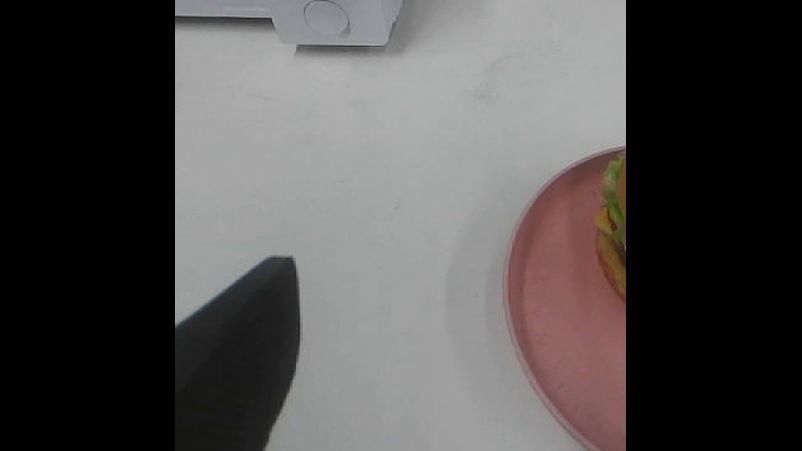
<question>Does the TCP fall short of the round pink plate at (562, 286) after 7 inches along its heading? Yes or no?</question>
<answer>Yes.</answer>
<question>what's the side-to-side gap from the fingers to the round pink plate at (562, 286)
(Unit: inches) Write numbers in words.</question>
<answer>Right: two inches.</answer>
